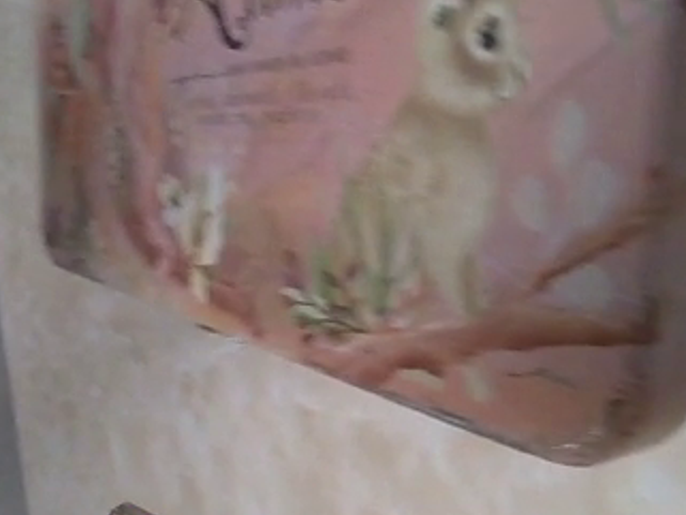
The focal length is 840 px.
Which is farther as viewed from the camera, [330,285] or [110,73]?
[110,73]

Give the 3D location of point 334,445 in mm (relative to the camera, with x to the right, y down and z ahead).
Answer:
(-3, 70, 309)

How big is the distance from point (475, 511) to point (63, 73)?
0.187 m

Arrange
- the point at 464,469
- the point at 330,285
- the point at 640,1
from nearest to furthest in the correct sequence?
the point at 640,1, the point at 330,285, the point at 464,469

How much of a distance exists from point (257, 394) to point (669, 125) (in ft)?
0.904

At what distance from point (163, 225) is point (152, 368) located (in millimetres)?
246

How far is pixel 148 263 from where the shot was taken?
0.225 m

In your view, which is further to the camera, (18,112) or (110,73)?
(18,112)

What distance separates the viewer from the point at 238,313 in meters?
0.185

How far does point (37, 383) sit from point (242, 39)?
1.729 ft

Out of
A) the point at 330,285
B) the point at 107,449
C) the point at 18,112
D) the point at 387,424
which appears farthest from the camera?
the point at 18,112

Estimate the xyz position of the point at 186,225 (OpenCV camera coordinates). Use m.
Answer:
(-0.038, -0.008, 0.205)

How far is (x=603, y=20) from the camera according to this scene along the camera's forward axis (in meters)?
0.104

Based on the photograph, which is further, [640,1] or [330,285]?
[330,285]

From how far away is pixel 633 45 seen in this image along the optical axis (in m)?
0.101

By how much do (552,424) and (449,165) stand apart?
4.1 cm

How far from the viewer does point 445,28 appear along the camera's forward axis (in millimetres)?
126

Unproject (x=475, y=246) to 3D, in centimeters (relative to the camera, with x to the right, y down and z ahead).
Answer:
(1.9, -0.1, 12.4)

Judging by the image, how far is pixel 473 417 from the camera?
125 millimetres

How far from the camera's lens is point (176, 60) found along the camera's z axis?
204mm

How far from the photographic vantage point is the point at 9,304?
0.686m

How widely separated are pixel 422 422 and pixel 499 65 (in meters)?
0.169

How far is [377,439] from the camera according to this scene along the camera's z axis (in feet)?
0.941
